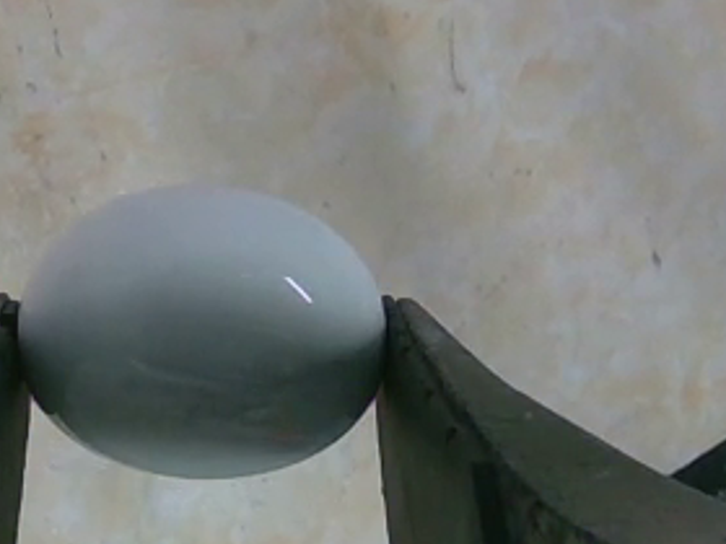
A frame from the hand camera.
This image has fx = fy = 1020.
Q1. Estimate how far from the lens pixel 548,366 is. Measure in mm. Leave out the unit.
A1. 405

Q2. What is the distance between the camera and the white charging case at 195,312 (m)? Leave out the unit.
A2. 0.122

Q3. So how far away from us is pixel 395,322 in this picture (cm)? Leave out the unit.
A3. 13.9

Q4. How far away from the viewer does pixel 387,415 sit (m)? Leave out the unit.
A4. 0.141

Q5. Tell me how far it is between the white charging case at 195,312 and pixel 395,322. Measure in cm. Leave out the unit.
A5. 2.9

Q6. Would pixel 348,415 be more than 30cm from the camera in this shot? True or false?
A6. false

